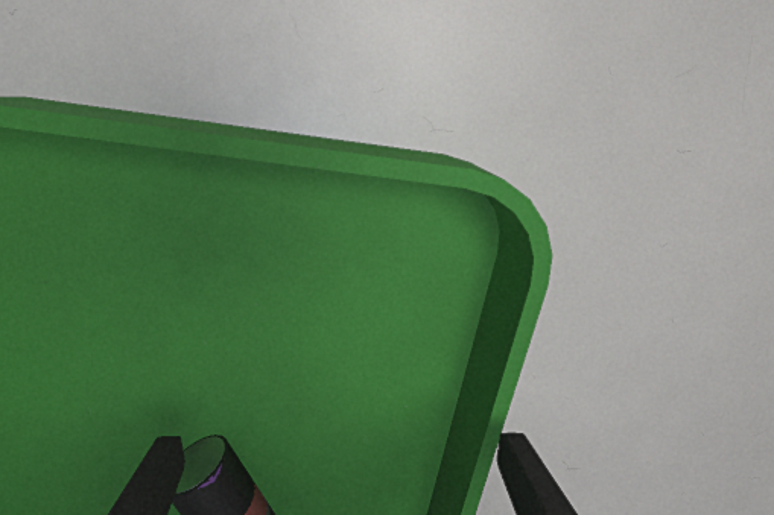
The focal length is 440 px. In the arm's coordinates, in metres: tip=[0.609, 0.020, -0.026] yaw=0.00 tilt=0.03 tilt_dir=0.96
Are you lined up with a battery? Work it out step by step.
Battery: at (218, 482)
Where the gripper would land: (338, 379)
Offset right in the image ~ -0.042 m
Offset up in the image ~ -0.026 m
Image right, in the arm's axes = (cos(yaw), sin(yaw)) = (cos(0.00), sin(0.00)) = (1.000, 0.000)
Image up, in the arm's axes = (-sin(yaw), cos(yaw)) = (0.000, 1.000)
Move = offset right * image right + offset up * image up = -0.042 * (1.000, 0.000) + (-0.026) * (0.000, 1.000) = (-0.042, -0.026) m
New position = tip + move = (0.609, 0.020) + (-0.042, -0.026) = (0.567, -0.006) m
Length of the move = sqrt((-0.042)**2 + (-0.026)**2) = 0.049 m
Lined up (within 0.02 m)? 0.049 >= 0.02, so no
